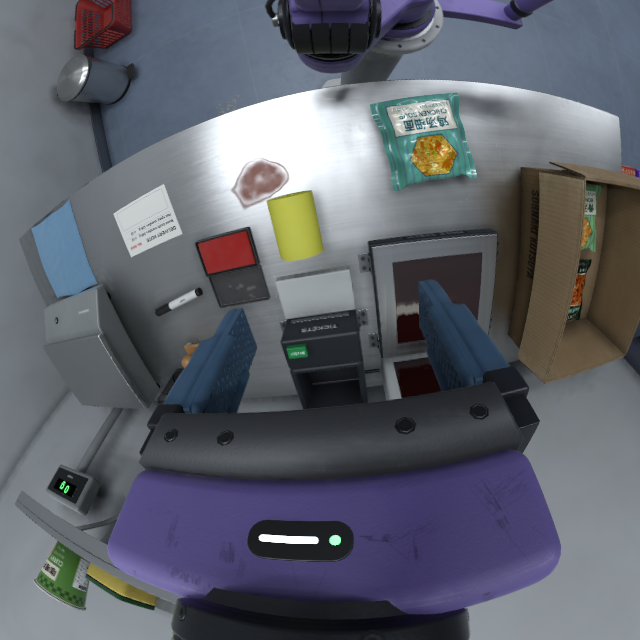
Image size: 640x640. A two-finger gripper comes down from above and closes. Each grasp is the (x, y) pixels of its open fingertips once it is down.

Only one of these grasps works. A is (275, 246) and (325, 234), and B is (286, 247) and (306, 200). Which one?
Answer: A

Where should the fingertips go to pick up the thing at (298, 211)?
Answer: [[269, 230], [324, 219]]

